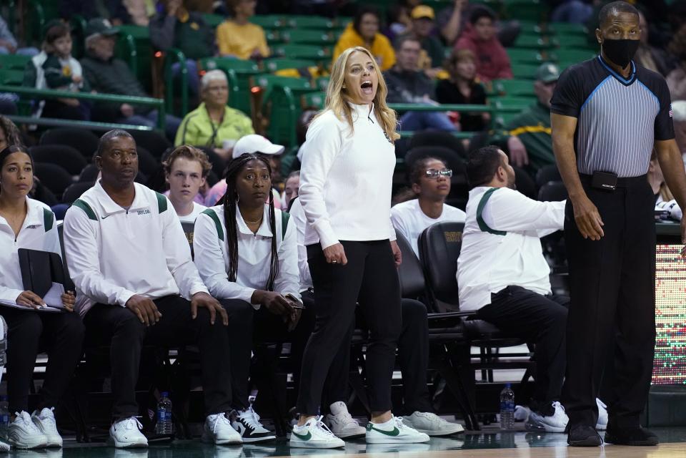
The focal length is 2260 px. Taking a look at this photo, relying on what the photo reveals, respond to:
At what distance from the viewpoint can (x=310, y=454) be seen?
10008 millimetres

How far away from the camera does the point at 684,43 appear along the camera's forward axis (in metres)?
28.0

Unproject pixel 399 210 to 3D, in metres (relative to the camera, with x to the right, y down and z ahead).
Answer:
(0.37, -0.13, 14.95)

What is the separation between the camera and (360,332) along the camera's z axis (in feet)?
41.7

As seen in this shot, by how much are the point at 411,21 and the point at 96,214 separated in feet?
53.3

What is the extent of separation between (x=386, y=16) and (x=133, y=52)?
7.17 meters

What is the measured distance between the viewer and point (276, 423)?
39.0ft

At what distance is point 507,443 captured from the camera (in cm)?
1093

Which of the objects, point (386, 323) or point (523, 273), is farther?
point (523, 273)

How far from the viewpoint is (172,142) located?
71.0ft

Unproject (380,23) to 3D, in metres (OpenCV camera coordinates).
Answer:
(0.49, -2.65, 29.20)

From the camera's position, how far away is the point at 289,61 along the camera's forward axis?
26016mm

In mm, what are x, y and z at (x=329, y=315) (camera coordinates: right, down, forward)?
(-65, 407, 10562)

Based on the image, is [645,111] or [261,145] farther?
[261,145]

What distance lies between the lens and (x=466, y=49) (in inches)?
1040

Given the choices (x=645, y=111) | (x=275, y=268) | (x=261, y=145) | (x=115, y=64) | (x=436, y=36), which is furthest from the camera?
(x=436, y=36)

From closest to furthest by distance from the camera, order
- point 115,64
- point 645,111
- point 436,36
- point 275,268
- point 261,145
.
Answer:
point 645,111, point 275,268, point 261,145, point 115,64, point 436,36

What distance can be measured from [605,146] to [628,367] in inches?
40.7

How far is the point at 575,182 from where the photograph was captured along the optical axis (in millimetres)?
9906

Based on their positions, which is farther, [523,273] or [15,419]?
[523,273]

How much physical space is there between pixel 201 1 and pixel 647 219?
16.9 meters

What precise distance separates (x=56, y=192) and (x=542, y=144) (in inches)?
229

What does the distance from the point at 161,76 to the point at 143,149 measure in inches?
240
